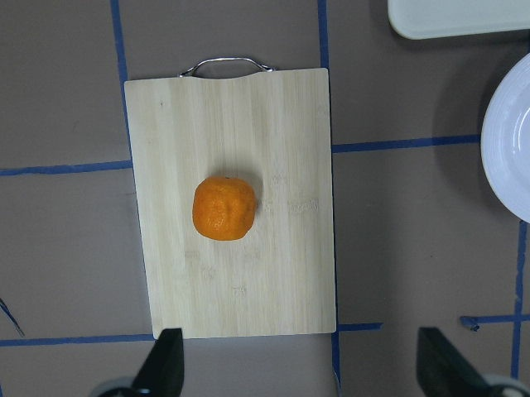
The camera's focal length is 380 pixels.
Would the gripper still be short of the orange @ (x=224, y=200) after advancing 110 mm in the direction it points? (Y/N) Y.
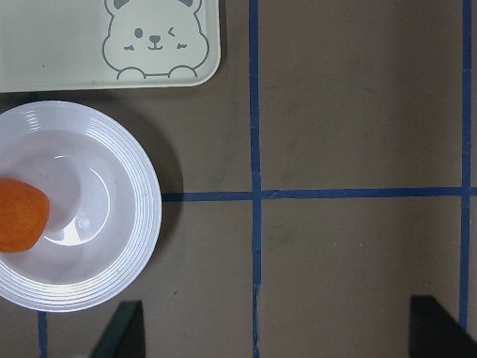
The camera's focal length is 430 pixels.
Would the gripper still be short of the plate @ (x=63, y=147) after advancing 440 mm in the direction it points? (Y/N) N.
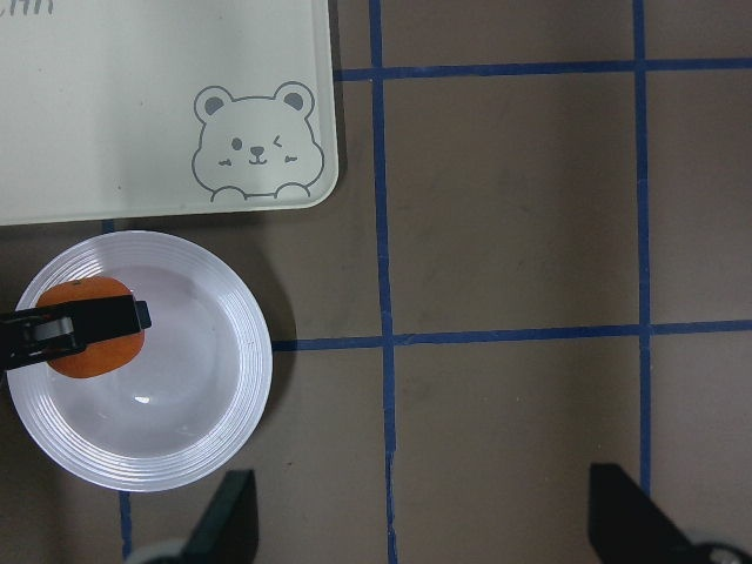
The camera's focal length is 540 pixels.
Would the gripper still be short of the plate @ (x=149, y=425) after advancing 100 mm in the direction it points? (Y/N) Y.
